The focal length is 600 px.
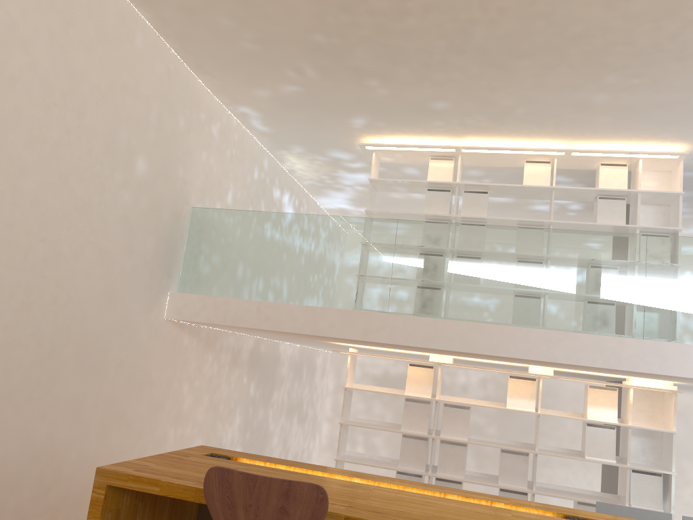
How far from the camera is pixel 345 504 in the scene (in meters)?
1.91

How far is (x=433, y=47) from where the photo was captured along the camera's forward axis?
430 centimetres

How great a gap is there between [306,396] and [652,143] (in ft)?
18.8

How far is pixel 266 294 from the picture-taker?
4906 millimetres

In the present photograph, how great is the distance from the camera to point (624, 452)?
5140mm

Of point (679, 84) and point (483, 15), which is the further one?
point (679, 84)

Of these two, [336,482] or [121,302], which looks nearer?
[336,482]

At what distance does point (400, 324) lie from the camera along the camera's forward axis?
449 cm

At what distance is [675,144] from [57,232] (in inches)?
198

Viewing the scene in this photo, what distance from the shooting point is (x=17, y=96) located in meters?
3.33

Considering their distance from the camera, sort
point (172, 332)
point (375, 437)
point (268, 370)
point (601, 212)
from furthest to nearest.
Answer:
point (375, 437) > point (268, 370) > point (601, 212) > point (172, 332)

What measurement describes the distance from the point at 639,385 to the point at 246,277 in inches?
136

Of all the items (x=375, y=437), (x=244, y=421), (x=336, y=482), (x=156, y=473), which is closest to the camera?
(x=156, y=473)

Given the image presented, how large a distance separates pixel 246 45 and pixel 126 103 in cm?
102

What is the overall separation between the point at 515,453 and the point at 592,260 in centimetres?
213

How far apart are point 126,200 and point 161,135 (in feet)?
2.21

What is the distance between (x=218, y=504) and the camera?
1.78 meters

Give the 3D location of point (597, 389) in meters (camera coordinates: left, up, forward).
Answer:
(-2.20, -1.14, 5.27)

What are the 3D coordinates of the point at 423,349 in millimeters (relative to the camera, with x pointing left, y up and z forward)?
(-614, -710, 4752)

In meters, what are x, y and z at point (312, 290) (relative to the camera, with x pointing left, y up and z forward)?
(0.27, -0.24, 4.82)

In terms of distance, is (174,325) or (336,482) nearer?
(336,482)

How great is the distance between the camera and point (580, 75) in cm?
437

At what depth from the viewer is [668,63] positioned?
4096mm
